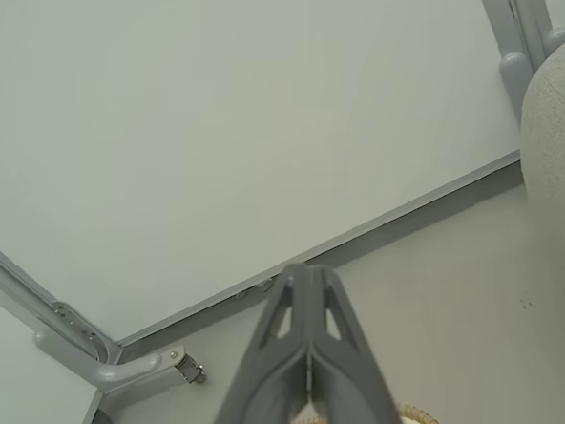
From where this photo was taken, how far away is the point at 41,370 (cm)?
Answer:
About 83.9 centimeters
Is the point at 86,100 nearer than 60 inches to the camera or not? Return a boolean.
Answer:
True
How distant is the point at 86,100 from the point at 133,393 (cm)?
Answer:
About 62.8 centimeters
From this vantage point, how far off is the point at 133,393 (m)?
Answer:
About 1.008 meters
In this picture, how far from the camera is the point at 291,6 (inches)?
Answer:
About 26.6 inches
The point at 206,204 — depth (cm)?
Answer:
About 85.0 centimeters
